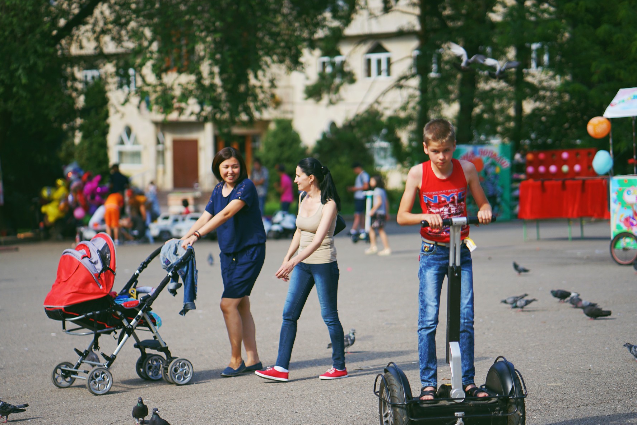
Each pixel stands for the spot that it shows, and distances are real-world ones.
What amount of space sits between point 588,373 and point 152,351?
187 inches

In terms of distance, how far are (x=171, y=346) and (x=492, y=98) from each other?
19345 millimetres

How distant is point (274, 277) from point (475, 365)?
7427 millimetres

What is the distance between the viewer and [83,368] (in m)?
7.23

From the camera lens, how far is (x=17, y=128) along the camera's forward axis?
23915mm

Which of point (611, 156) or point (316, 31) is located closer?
point (611, 156)

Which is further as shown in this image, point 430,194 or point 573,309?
point 573,309

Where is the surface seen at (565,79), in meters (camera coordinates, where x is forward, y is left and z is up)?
(23.63, -7.64, 4.10)

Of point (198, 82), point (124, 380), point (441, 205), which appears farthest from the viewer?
point (198, 82)

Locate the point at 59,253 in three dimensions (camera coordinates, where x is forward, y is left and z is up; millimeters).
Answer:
(18850, 6486, -1022)

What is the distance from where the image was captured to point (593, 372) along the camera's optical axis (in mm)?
6401

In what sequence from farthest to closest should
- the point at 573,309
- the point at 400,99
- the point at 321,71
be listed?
the point at 400,99
the point at 321,71
the point at 573,309

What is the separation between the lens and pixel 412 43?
1567 inches

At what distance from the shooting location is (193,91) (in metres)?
19.8

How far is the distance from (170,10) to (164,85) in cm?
203

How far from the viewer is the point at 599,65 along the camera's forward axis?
813 inches

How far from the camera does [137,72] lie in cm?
1982

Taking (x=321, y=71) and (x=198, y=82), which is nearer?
(x=198, y=82)

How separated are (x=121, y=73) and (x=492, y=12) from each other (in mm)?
12715

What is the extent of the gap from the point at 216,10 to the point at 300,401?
15194 mm

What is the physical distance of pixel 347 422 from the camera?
207 inches

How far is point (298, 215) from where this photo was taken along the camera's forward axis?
6.79 m

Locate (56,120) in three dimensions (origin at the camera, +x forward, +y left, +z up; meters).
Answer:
(21.49, 7.47, 2.62)
